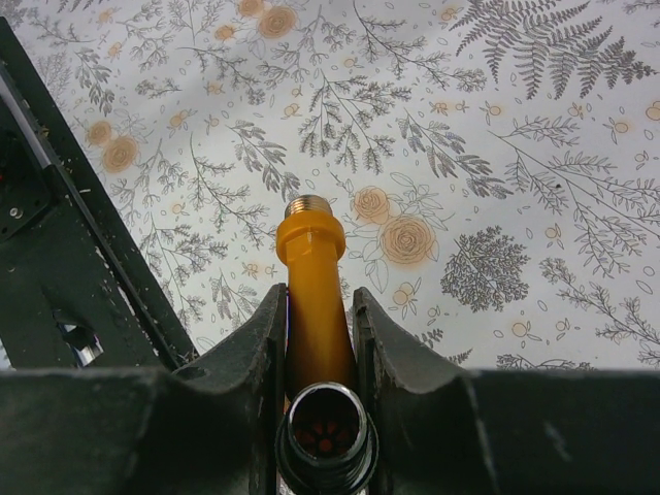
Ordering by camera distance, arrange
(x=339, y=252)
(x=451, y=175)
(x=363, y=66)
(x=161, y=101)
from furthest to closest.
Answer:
(x=161, y=101), (x=363, y=66), (x=451, y=175), (x=339, y=252)

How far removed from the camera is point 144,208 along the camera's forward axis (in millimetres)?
365

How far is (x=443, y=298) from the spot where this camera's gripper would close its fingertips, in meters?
0.159

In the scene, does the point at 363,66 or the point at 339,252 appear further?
the point at 363,66

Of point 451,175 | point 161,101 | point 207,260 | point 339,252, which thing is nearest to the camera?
point 339,252

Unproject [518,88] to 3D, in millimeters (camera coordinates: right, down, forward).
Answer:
(151, -127, 318)

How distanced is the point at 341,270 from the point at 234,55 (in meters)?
0.248

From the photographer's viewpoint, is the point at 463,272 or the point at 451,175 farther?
the point at 451,175

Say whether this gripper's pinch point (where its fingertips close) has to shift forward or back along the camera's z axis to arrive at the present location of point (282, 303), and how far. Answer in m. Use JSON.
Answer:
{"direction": "back", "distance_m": 0.024}

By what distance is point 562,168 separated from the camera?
0.291 metres

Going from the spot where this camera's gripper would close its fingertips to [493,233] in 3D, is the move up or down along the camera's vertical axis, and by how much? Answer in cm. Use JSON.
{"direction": "up", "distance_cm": 2.9}

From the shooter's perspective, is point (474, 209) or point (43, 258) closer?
point (474, 209)

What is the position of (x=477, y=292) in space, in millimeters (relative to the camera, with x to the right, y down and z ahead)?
(104, 30, 280)

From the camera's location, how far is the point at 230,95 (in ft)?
1.252

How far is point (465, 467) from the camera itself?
42mm

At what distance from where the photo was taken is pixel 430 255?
0.295 metres

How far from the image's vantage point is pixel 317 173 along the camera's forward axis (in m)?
0.336

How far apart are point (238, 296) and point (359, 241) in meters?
0.104

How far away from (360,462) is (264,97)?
34.7 cm

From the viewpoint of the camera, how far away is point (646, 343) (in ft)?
0.815

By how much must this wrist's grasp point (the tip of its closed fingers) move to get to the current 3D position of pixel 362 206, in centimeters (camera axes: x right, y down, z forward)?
(2.9, -5.1, 16.9)

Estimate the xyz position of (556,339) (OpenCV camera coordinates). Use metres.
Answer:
(0.148, 0.059, 0.260)

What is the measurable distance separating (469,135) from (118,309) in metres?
0.321

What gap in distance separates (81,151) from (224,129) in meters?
0.159

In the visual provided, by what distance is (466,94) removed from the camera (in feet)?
1.071

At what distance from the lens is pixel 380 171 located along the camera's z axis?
12.73 inches
